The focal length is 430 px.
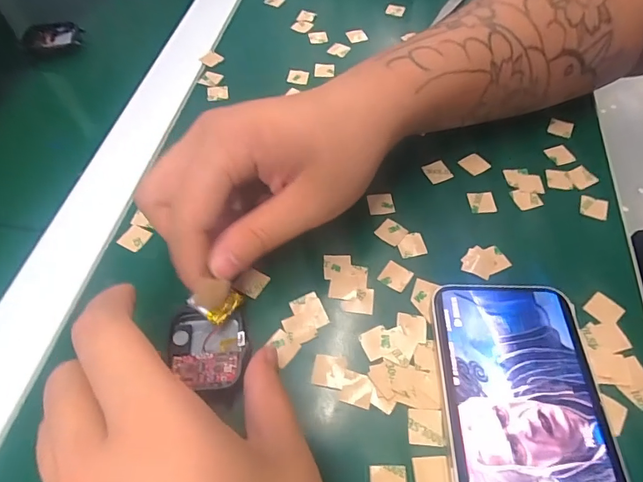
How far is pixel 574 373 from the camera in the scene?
0.656 ft

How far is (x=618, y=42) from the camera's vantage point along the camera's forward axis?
0.264 metres

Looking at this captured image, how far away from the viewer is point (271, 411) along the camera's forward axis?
172 millimetres

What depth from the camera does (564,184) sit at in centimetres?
27.3

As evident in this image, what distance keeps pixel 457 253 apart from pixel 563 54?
137 mm

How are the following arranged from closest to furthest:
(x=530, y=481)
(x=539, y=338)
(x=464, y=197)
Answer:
(x=530, y=481) → (x=539, y=338) → (x=464, y=197)

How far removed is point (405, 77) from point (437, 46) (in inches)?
1.24

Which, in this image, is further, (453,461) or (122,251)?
(122,251)

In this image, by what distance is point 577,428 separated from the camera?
0.613 feet

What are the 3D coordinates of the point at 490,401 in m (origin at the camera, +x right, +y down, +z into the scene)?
(0.076, 0.072, 0.193)

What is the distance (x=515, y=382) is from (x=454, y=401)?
31 millimetres

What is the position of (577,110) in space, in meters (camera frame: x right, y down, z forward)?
(0.179, -0.092, 0.301)

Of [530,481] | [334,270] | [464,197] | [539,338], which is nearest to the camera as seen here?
[530,481]

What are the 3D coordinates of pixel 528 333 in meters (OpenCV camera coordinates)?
(0.101, 0.045, 0.211)

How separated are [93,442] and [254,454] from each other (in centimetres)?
4.9

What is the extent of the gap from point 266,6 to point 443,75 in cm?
23.8

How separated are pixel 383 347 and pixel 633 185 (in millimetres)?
1426

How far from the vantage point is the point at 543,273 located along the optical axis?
0.784 feet

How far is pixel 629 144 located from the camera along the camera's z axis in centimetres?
126.7

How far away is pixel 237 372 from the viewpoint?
0.657ft

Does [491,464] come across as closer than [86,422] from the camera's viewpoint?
No

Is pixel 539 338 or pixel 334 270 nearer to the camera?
pixel 539 338

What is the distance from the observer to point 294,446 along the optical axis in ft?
0.513
